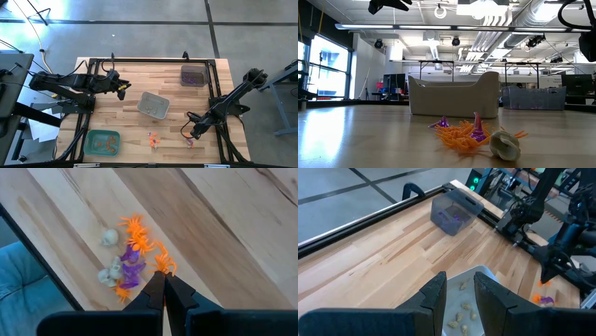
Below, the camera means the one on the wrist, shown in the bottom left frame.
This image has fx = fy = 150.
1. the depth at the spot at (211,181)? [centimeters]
Somewhere near 10.9 cm.
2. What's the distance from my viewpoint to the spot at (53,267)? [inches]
I'd say 9.2 in.
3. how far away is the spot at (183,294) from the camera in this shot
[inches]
The spot at (183,294) sits about 2.8 in away.
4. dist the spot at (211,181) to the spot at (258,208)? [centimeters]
Straight line: 3.6 cm.
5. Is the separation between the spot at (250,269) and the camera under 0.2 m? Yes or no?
Yes.
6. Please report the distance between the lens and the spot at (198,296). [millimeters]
Somewhere near 69 mm.
